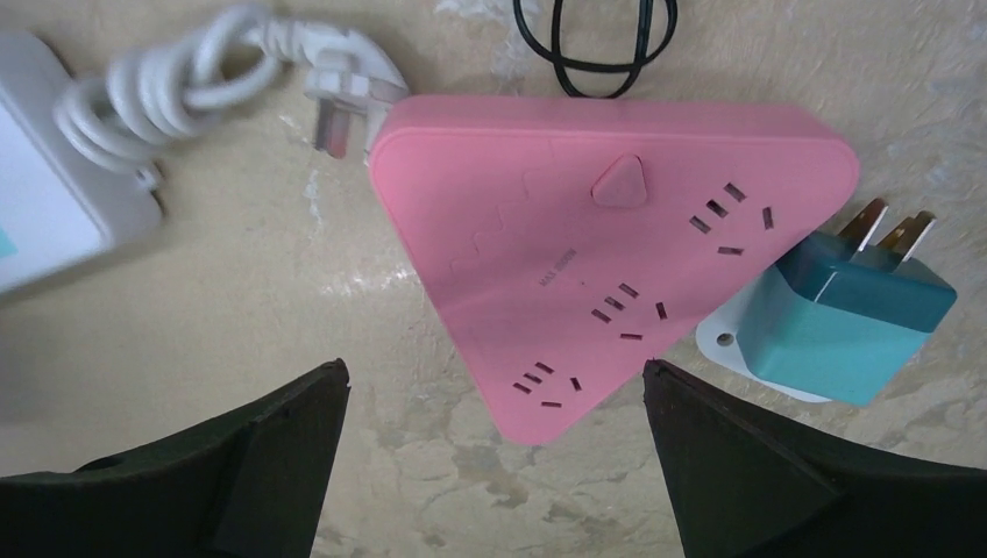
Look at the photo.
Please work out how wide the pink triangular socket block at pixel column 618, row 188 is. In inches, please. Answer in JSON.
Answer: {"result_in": 0.5}
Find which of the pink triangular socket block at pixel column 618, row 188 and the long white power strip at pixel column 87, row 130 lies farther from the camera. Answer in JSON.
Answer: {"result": "long white power strip"}
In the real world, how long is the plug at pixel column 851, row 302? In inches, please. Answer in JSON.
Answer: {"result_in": 2.6}
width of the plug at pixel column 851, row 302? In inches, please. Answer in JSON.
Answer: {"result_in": 1.8}
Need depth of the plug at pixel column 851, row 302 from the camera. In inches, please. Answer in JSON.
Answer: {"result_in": 5.6}
